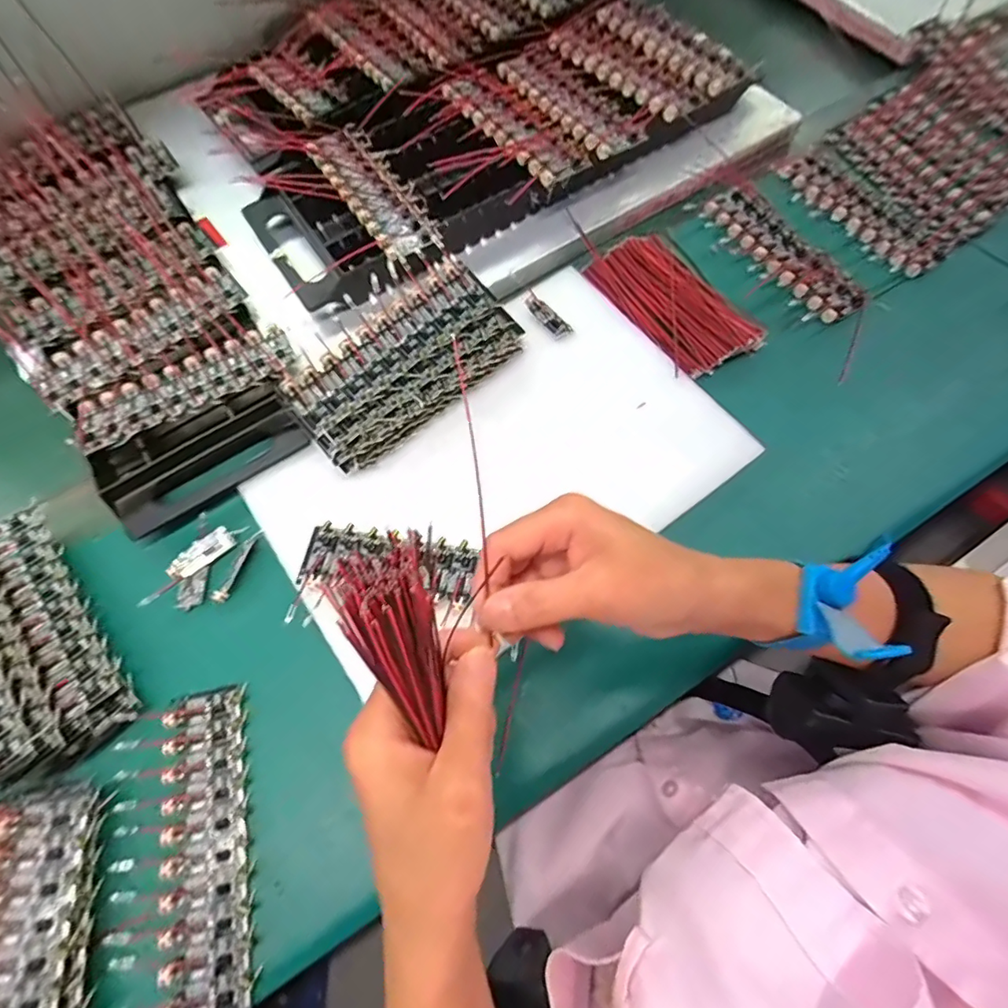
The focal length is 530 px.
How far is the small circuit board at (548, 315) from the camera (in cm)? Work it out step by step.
Opposite edges: (525, 295), (568, 335)
Physical size ≈ 4.6 cm
Size in the image = √((568 - 525)² + (335 - 295)²) = 59 px
Depth = focal length · physical size / size in the image = 530 · 4.6 / 59 = 41.3 cm
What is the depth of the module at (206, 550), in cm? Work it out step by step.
Opposite edges: (169, 577), (231, 532)
Physical size ≈ 5.2 cm
Size in the image = √((231 - 169)² + (577 - 532)²) = 77 px
Depth = focal length · physical size / size in the image = 530 · 5.2 / 77 = 35.8 cm
